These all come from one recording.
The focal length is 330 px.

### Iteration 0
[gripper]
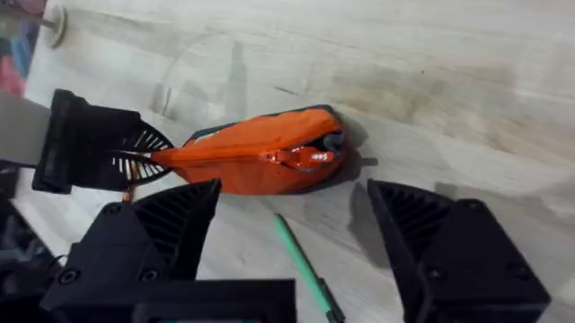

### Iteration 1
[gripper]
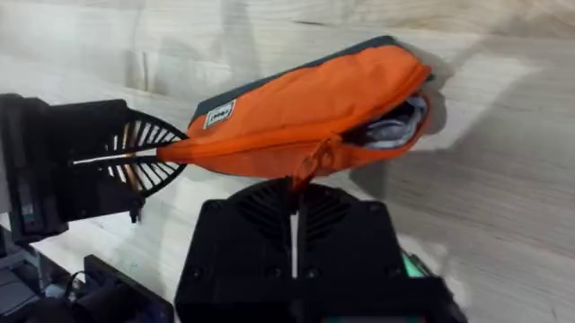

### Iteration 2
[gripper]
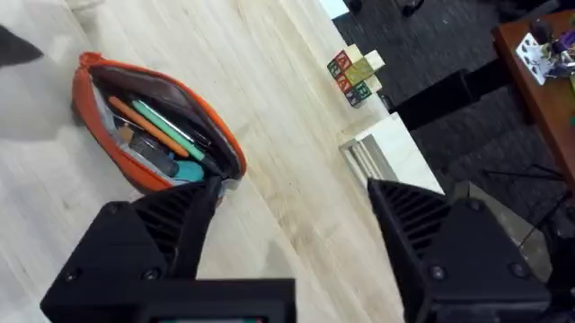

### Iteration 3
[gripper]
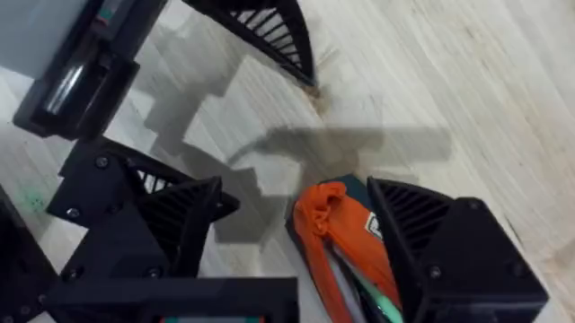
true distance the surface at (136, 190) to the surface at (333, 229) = 119 mm.
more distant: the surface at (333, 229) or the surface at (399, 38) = The surface at (399, 38).
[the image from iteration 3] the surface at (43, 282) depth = 304 mm.
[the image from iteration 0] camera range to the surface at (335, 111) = 352 mm.
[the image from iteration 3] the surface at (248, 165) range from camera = 296 mm.
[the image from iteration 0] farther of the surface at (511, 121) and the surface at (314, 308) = The surface at (314, 308).
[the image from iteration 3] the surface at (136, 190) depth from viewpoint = 181 mm.
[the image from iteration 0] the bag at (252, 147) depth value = 296 mm.
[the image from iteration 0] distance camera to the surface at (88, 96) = 650 mm.
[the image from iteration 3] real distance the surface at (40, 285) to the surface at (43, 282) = 4 mm.
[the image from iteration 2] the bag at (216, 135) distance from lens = 399 mm.
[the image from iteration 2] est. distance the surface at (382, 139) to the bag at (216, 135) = 285 mm.
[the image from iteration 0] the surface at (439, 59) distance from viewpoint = 299 mm.
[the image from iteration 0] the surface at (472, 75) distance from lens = 284 mm.
